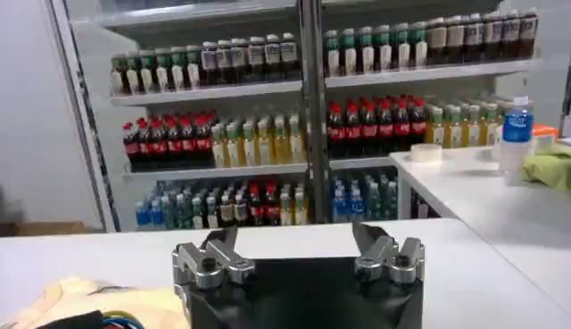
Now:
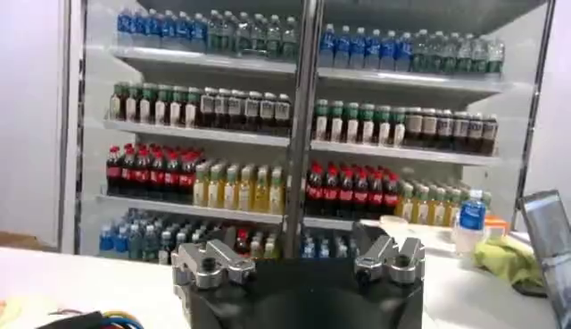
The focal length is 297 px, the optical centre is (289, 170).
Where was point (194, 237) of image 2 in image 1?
[224, 199]
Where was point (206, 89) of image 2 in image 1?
[204, 44]
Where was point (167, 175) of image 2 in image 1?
[184, 143]
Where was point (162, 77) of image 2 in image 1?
[158, 40]
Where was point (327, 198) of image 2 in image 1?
[351, 137]
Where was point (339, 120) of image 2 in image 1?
[352, 50]
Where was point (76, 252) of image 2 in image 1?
[117, 230]
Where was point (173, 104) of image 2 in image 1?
[174, 67]
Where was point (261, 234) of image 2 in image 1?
[289, 185]
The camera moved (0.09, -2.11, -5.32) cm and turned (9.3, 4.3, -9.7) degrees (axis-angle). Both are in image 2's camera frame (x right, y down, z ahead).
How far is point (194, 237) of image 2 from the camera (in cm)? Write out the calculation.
Match in image 1: (224, 199)
Lens distortion: small
With the camera's turn undone = (224, 199) rotated by (-9.3, -4.3, 9.7) degrees = (190, 236)
Parallax in x = 190 - 194 = -4 px, too small to triangulate
Depth by eye ≈ 140.8 cm
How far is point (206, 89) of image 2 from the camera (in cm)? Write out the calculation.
Match in image 1: (204, 44)
Lens distortion: small
With the camera's turn undone = (204, 44) rotated by (-9.3, -4.3, 9.7) degrees = (203, 82)
Parallax in y = 82 - 89 = -7 px, too small to triangulate
Depth by eye ≈ 141.3 cm
